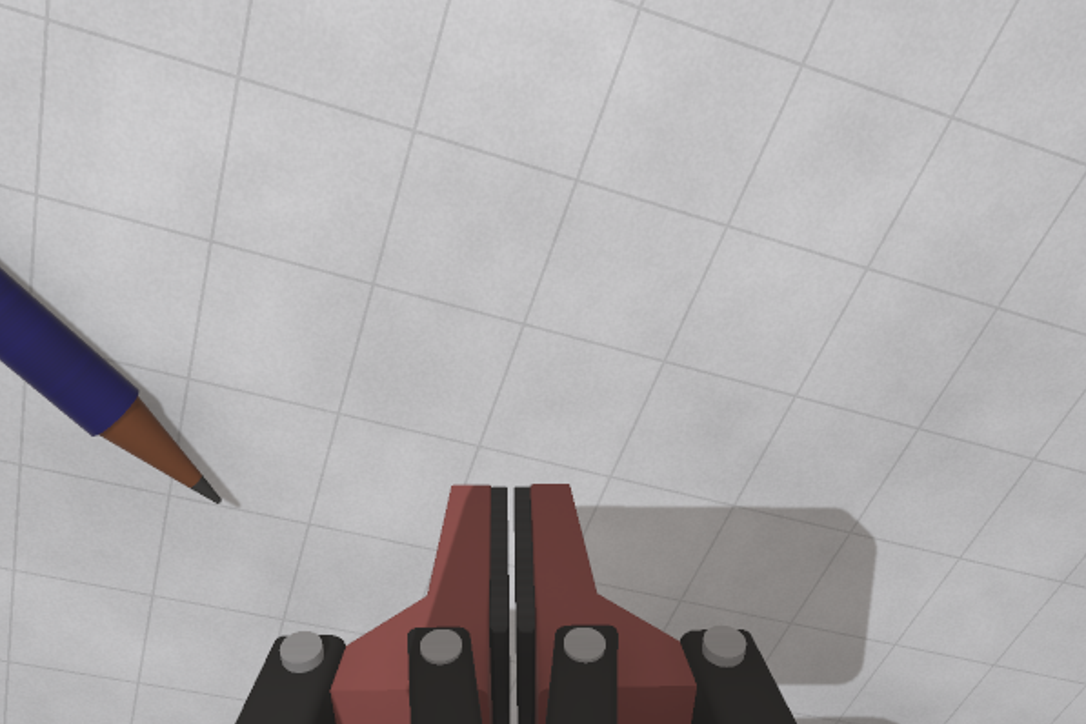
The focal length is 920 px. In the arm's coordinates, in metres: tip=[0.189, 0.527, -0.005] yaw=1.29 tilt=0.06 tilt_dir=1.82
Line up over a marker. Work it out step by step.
Marker: at (46, 351)
Spot straight below the gripper: (492, 341)
Offset right in the picture: about -0.080 m
Offset up in the picture: about 0.007 m
Picture right, in the arm's axes = (cos(yaw), sin(yaw)) = (cos(1.29), sin(1.29)) = (0.277, 0.961)
Picture up, in the arm's axes = (-sin(yaw), cos(yaw)) = (-0.961, 0.277)
Move = offset right * picture right + offset up * picture up = -0.080 * (0.277, 0.961) + 0.007 * (-0.961, 0.277) = (-0.029, -0.075) m
New position = tip + move = (0.189, 0.527) + (-0.029, -0.075) = (0.160, 0.452) m
Length of the move = sqrt((-0.029)^2 + (-0.075)^2) = 0.080 m
Lined up to begin with (within 0.02 m)? 0.080 >= 0.02, so no
